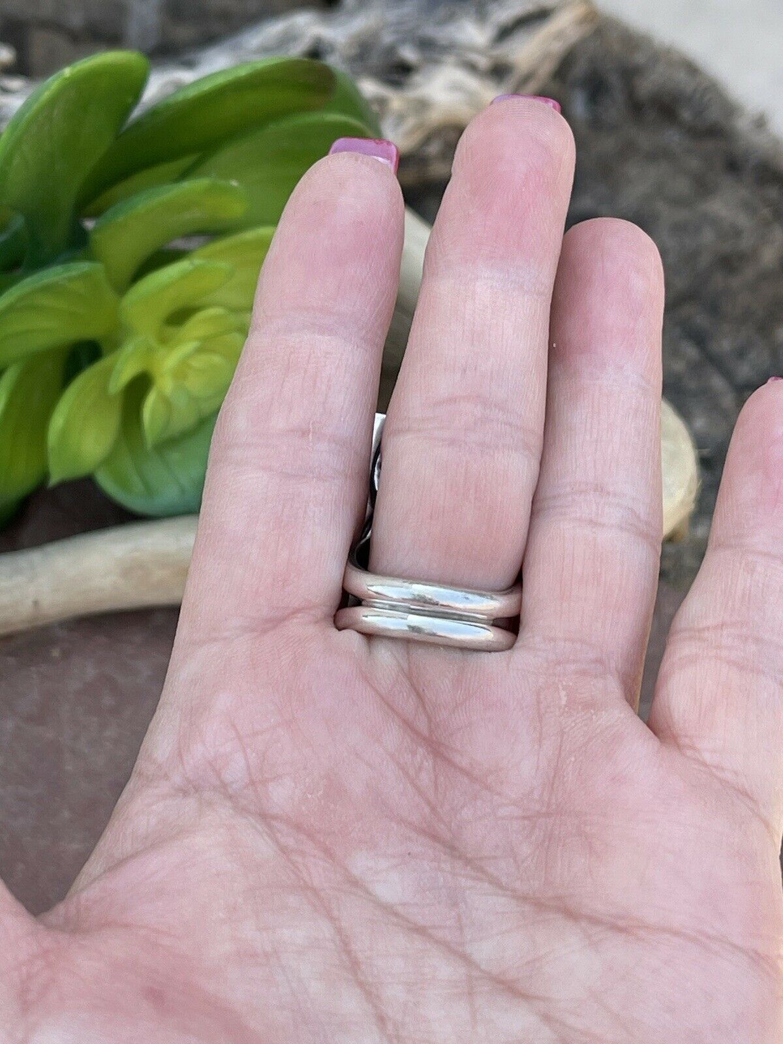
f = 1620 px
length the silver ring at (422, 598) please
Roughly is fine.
2 cm
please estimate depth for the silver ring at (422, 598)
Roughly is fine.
21 cm
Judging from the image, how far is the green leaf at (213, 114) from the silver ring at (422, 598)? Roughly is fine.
9 cm
